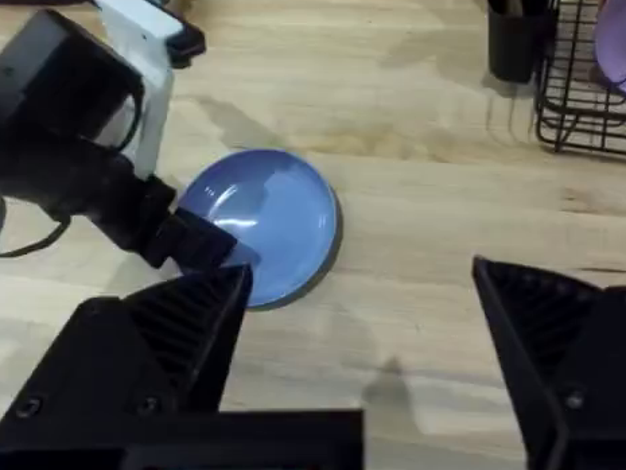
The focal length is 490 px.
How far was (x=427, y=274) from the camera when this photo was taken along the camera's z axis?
488 mm

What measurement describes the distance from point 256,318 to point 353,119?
0.250m

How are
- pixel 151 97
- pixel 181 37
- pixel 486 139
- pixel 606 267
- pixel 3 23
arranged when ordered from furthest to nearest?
pixel 3 23, pixel 486 139, pixel 606 267, pixel 151 97, pixel 181 37

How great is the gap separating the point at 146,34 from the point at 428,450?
1.338ft

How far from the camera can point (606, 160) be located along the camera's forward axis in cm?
49.1

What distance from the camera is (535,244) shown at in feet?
1.563

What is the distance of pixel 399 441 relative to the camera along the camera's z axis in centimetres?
44.1

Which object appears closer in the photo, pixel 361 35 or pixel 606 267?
pixel 606 267

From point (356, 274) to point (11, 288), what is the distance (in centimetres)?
38.3

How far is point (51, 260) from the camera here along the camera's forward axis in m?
0.578

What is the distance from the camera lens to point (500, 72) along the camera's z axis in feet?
1.650

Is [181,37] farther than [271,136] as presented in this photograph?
No

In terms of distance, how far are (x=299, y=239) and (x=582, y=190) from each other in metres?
0.298

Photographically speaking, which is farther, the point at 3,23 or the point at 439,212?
the point at 3,23

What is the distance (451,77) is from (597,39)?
155mm

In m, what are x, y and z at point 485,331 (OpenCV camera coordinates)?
(0.164, 0.092, 0.458)

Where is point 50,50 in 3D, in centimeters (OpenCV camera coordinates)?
(-16.0, -11.4, 31.5)

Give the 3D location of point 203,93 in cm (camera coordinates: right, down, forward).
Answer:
(-13.5, -17.7, 62.4)

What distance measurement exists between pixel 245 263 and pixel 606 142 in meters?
0.404

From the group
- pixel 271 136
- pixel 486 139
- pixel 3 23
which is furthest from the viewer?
pixel 3 23

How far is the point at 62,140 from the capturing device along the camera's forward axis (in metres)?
0.347

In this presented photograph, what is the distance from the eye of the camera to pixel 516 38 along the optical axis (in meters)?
0.446

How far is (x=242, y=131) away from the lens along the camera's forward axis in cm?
59.2
